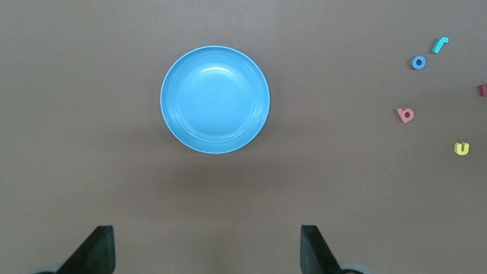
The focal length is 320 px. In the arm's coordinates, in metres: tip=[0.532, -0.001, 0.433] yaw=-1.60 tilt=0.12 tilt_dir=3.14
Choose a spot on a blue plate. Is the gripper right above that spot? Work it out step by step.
Blue plate: at (214, 90)
Spot straight below the gripper: (222, 98)
Offset right in the picture ≈ -0.014 m
Offset up in the picture ≈ 0.014 m
Picture right, in the arm's axes = (cos(yaw), sin(yaw)) = (cos(-1.60), sin(-1.60)) = (-0.029, -1.000)
Picture up, in the arm's axes = (-sin(yaw), cos(yaw)) = (1.000, -0.029)
Move = offset right × picture right + offset up × picture up = -0.014 × (-0.029, -1.000) + 0.014 × (1.000, -0.029) = (0.014, 0.014) m
New position = tip + move = (0.532, -0.001) + (0.014, 0.014) = (0.546, 0.013) m
Distance to move = √(0.014² + 0.014²) = 0.01980 m
Lined up (within 0.02 m)? 0.01980 < 0.02, so yes
